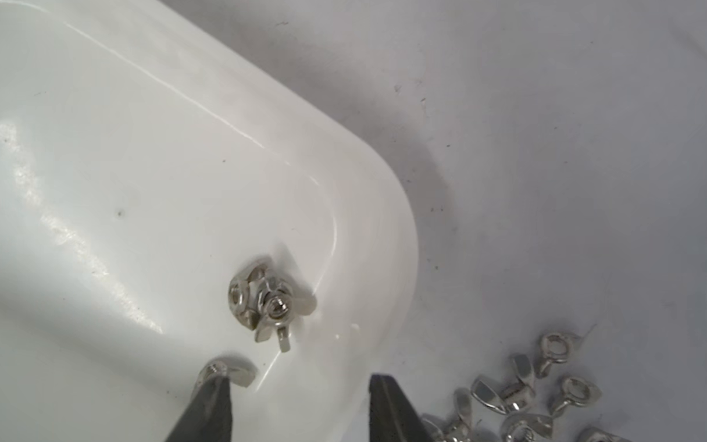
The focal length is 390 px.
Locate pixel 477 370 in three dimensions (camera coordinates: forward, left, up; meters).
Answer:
(0.250, -0.070, -0.080)

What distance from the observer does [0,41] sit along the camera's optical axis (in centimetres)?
15.5

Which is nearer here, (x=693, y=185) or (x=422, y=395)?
(x=422, y=395)

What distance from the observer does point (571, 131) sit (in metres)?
0.250

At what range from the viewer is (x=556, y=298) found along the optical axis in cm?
26.0

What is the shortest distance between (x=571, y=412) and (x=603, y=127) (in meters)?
0.164

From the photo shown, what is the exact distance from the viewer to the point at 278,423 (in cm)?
20.6

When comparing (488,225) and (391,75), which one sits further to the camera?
(488,225)

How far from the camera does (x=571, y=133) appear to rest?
250 mm

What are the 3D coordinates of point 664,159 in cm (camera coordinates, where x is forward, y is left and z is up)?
(27.2, -19.4, 3.9)

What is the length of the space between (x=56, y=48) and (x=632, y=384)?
376mm

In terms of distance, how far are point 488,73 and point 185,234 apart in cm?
18.8

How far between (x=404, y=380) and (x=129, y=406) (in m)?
0.147

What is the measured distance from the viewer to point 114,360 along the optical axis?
0.190 metres

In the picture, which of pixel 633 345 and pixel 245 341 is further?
pixel 633 345

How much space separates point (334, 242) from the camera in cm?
21.5

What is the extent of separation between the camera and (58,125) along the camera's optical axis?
167 millimetres

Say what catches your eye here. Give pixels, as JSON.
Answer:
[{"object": "single wing nut", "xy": [237, 370]}]
